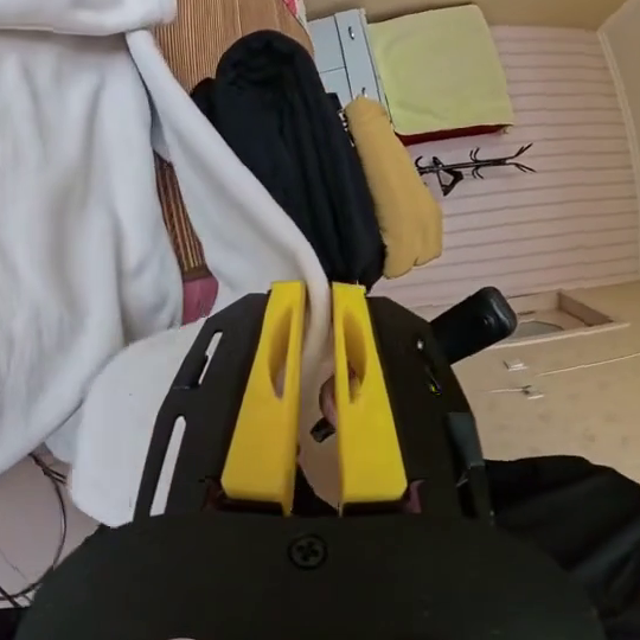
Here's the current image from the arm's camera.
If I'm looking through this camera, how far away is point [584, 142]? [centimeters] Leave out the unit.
278.3
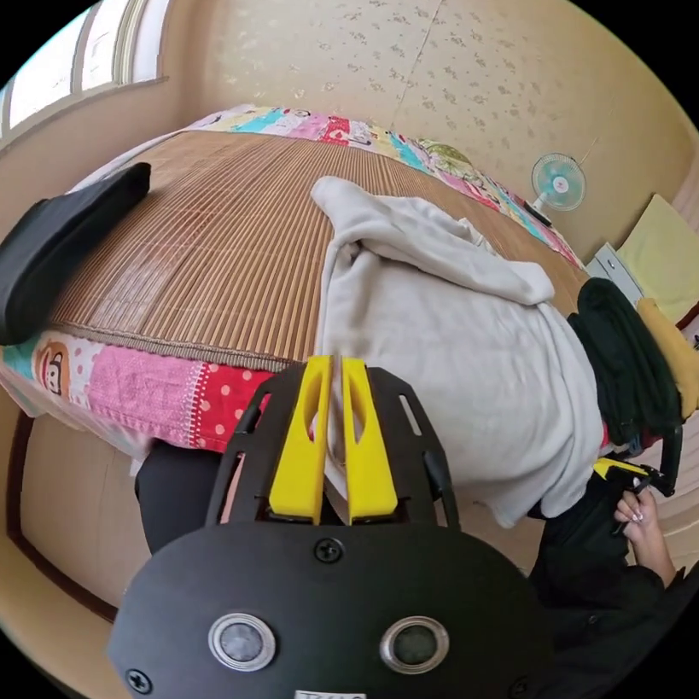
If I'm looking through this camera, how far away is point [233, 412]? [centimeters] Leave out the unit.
27.2
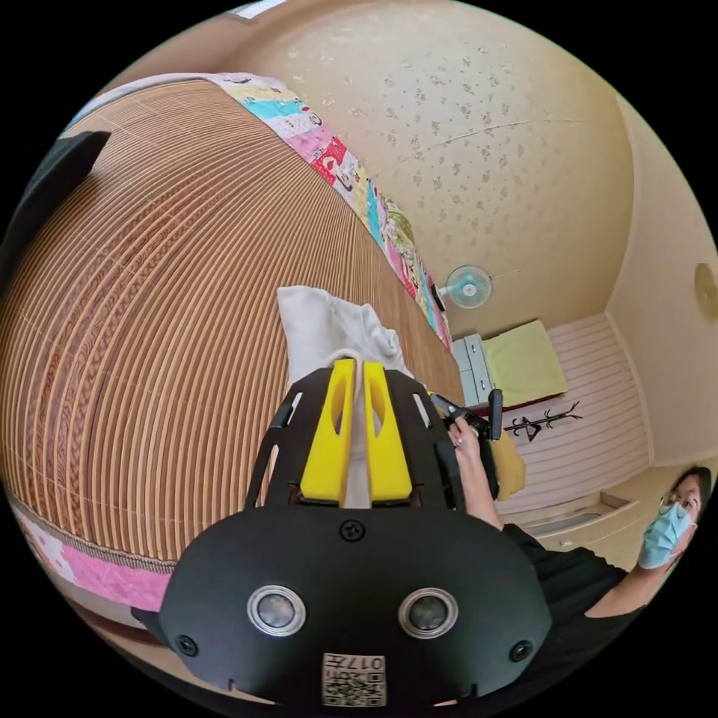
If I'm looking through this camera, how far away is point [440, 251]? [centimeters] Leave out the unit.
218.6
